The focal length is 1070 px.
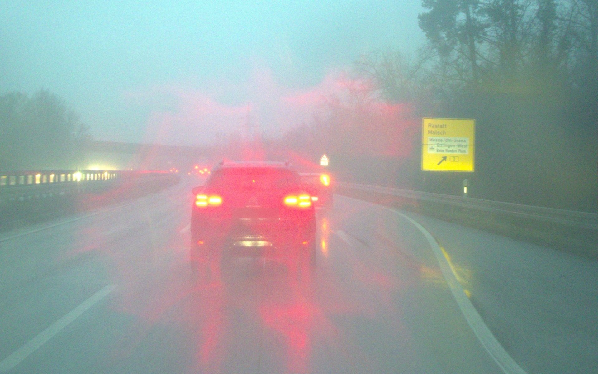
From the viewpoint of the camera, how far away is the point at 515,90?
4462cm

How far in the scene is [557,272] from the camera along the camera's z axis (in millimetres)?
44277

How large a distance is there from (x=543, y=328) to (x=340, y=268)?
31.9 metres

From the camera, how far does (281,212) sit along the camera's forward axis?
14115 millimetres

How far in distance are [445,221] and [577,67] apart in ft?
27.4

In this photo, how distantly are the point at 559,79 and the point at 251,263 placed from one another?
3290 centimetres

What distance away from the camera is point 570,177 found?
44.5 metres

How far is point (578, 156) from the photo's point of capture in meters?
44.3

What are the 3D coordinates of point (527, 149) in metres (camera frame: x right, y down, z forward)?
(9.66, -1.40, 44.72)

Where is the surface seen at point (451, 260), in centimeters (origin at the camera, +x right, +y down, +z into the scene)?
(654, 323, 4512)

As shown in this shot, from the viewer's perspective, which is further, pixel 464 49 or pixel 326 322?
pixel 464 49

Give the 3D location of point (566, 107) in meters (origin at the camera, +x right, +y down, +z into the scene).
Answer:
(11.19, -3.14, 44.30)

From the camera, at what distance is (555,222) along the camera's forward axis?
146 feet

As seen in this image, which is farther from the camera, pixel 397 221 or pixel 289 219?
pixel 397 221

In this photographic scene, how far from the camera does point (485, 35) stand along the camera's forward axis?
4461cm

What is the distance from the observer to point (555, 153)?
4449 cm

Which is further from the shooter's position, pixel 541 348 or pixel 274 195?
pixel 541 348

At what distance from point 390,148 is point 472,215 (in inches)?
175

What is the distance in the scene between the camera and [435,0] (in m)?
44.6

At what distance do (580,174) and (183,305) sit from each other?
108ft

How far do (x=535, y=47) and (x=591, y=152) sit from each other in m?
4.93
